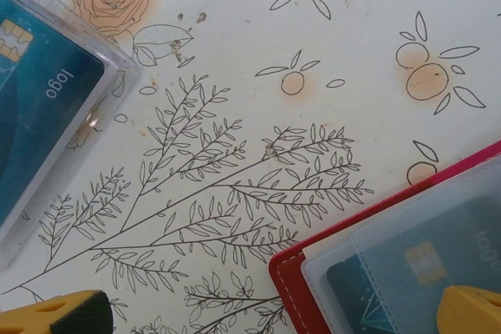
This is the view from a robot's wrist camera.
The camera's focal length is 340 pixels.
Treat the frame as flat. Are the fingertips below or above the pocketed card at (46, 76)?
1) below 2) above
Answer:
1
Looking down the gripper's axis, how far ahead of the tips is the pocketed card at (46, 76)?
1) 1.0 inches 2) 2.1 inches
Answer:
2
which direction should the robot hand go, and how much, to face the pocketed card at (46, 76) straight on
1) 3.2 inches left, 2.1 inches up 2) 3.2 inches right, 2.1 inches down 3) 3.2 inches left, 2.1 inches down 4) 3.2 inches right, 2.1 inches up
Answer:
1
